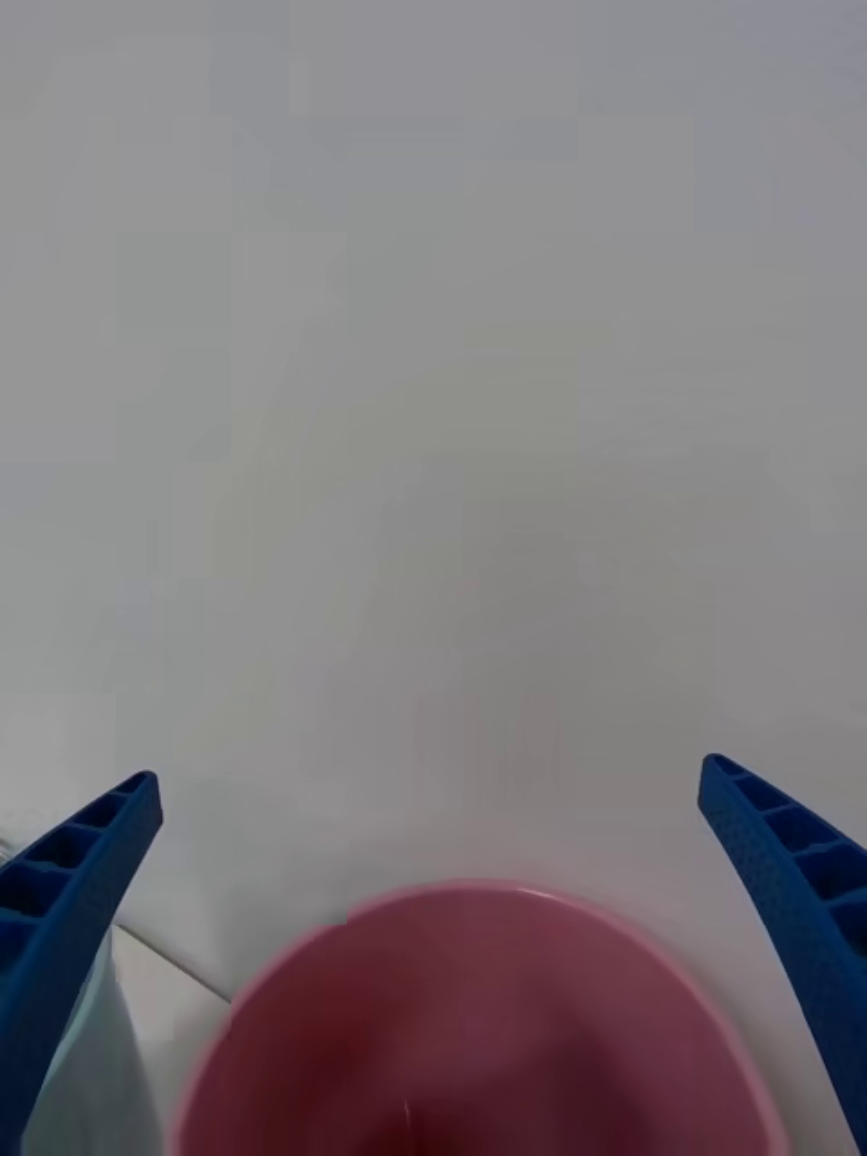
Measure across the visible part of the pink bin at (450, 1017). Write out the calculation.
Actual size ≈ 15.3 cm
Edges: (232, 1019), (721, 1019)
Size in the image = 721 - 232 = 489 px
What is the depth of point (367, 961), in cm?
26.4
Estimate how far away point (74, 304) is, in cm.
29.9
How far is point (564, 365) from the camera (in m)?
0.20
